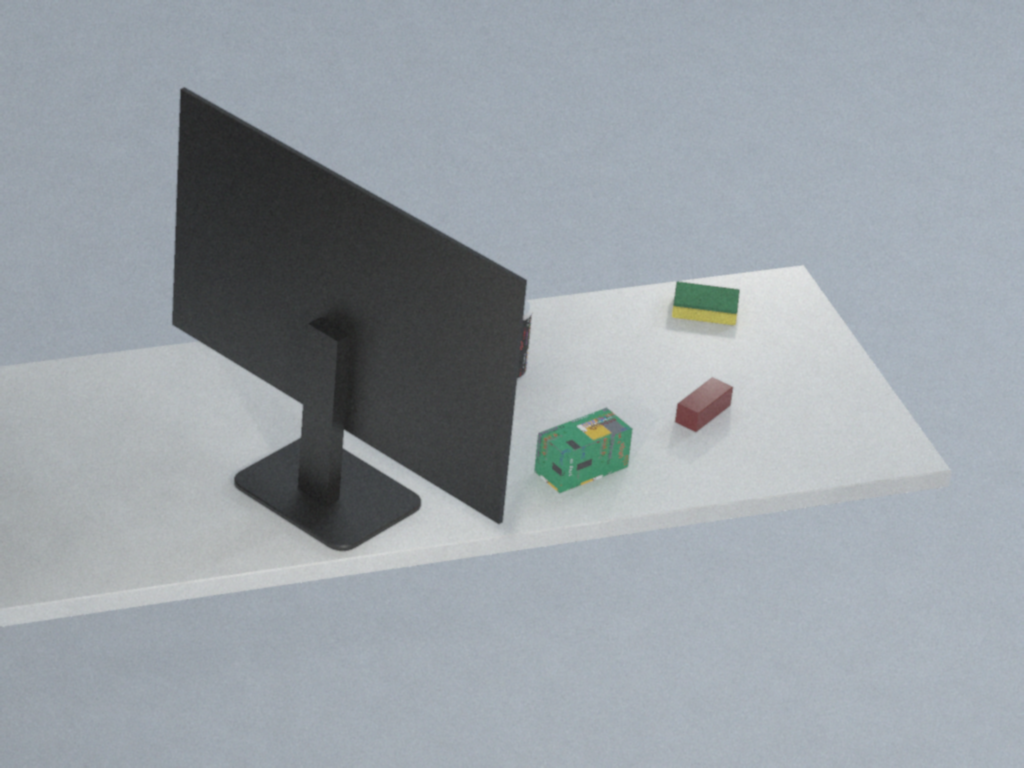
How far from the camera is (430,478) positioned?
193.34 inches

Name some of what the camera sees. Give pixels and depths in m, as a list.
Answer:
- monitor (344, 329): 4.912 m
- sponge (706, 303): 5.496 m

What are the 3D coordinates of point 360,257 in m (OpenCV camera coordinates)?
(-0.195, -0.163, 4.833)

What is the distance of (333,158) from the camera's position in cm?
718.1

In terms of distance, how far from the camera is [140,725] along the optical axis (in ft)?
18.940

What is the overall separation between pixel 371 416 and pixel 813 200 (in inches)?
94.96

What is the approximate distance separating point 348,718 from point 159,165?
1.641 meters

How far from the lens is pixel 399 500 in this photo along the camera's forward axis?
16.627 ft

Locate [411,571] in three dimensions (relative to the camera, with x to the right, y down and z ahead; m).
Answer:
(-0.165, 0.308, 6.145)

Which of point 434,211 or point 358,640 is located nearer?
point 358,640

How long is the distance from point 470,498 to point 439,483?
55mm

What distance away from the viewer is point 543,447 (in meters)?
5.125

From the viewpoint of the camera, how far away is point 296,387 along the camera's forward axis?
16.504ft

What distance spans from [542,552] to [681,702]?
42.7cm

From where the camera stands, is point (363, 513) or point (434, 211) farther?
point (434, 211)

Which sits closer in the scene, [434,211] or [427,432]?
[427,432]

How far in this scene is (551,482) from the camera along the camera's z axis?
5134mm

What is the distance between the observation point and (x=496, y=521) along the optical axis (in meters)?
4.852
